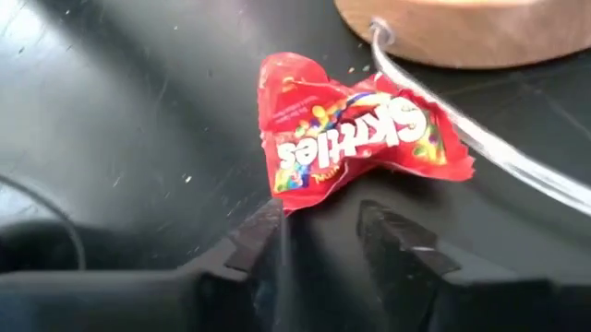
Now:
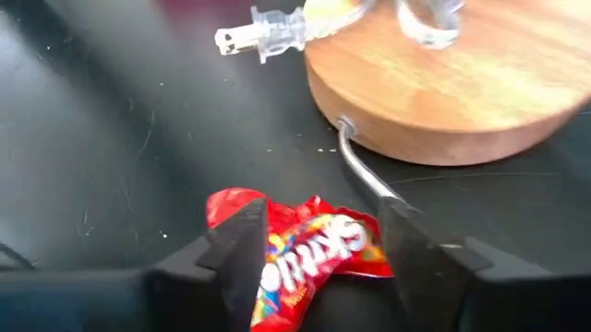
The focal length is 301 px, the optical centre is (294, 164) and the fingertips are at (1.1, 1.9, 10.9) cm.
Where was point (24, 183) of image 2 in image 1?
[55, 145]
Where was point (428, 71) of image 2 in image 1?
out of view
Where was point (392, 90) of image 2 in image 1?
out of view
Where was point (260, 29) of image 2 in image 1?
out of view
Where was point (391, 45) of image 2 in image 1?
out of view
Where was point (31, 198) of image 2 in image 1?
[63, 157]
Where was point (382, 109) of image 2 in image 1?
out of view
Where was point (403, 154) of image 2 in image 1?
[454, 56]
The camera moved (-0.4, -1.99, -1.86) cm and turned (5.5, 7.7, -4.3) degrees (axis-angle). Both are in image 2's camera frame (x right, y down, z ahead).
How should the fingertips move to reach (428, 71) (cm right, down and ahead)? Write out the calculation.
Match in image 1: out of view, so can't triangulate
Depth ≈ 12.3 cm
Right of the camera = (x − centre x) × depth / focal length = (428 − 294) × 12.3 / 301 = 5.5 cm
Down from the camera = (y − centre y) × depth / focal length = (71 − 164) × 12.3 / 301 = -3.8 cm
Offset = (right, down, depth) − fingertips = (5.5, -3.8, 12.3) − (1.1, 1.9, 10.9) = (4.4, -5.7, 1.4) cm
Would closing now pinch that exact spot? no
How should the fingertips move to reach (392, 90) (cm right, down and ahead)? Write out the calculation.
Match in image 1: out of view, so can't triangulate
Depth ≈ 12.5 cm
Right of the camera = (x − centre x) × depth / focal length = (392 − 294) × 12.5 / 301 = 4.1 cm
Down from the camera = (y − centre y) × depth / focal length = (90 − 164) × 12.5 / 301 = -3.1 cm
Offset = (right, down, depth) − fingertips = (4.1, -3.1, 12.5) − (1.1, 1.9, 10.9) = (3.0, -5.0, 1.6) cm
Would closing now pinch that exact spot? no
